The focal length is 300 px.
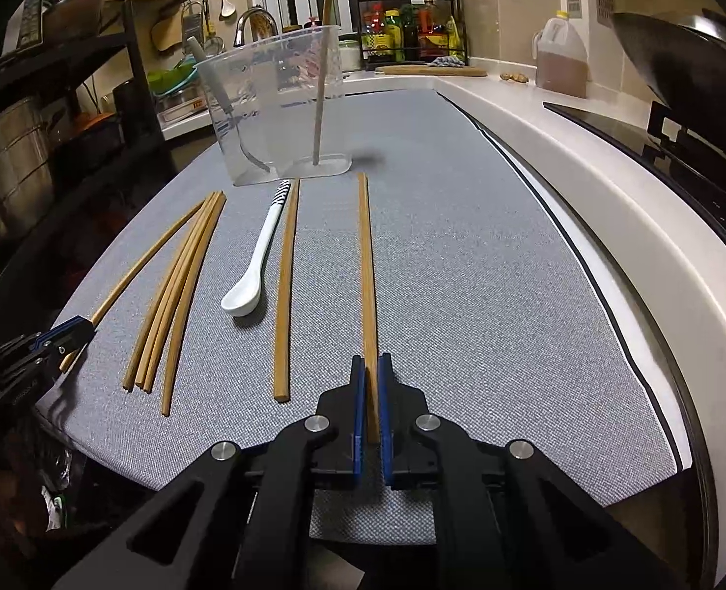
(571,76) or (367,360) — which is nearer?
(367,360)

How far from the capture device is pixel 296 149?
0.902 ft

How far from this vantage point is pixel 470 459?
0.208ft

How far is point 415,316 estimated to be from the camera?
5.88 inches

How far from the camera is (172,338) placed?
152mm

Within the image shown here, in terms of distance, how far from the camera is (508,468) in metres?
0.061

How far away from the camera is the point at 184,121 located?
0.693m

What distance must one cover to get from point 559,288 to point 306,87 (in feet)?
0.865

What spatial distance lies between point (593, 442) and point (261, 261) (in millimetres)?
209

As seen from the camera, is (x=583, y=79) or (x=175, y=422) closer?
(x=175, y=422)

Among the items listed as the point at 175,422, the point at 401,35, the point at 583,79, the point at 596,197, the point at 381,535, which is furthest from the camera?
the point at 401,35

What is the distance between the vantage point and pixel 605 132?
0.696 ft

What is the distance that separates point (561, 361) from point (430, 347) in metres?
0.065

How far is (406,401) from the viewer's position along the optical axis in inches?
3.65

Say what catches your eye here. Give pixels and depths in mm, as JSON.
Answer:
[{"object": "single chopstick", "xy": [285, 290], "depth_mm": 173}]

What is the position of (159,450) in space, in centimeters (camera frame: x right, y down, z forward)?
(-9.9, 7.5, 10.6)

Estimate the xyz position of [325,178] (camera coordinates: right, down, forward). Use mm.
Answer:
(-37, -116, 282)

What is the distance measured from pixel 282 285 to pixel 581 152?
0.239 m
